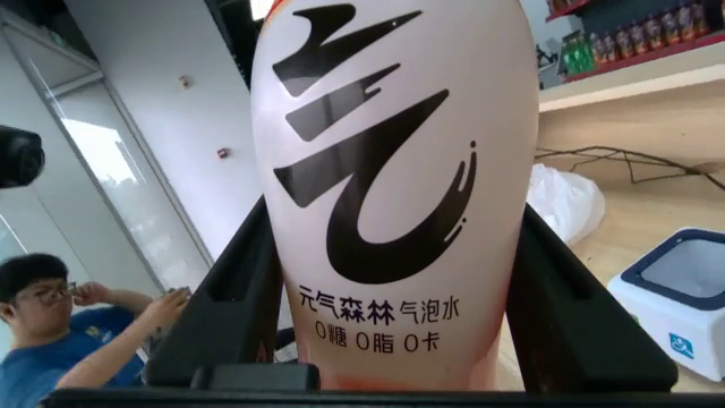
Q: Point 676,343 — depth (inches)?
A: 12.1 inches
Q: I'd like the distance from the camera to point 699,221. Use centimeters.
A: 47.9 centimeters
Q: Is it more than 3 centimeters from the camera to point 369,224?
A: yes
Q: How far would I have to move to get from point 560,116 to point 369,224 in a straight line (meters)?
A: 0.945 meters
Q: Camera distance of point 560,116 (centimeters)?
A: 86.6 centimeters
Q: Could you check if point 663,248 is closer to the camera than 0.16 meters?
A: no
